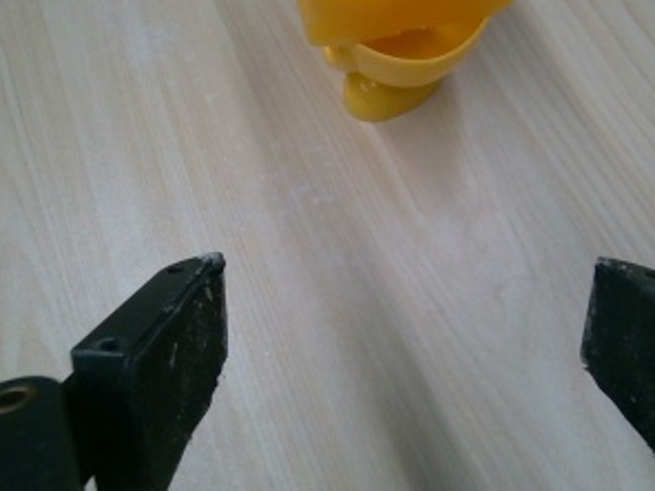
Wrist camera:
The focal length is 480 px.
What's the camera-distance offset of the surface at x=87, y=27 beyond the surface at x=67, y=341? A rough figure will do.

Roughly 6 cm.

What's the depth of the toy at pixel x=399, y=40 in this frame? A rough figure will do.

Roughly 15 cm.

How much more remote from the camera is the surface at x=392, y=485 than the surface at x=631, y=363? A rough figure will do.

Roughly 8 cm.

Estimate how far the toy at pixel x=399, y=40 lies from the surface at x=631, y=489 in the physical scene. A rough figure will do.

Roughly 17 cm.

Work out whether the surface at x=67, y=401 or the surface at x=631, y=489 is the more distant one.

The surface at x=631, y=489.

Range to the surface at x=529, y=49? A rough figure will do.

Roughly 22 cm.

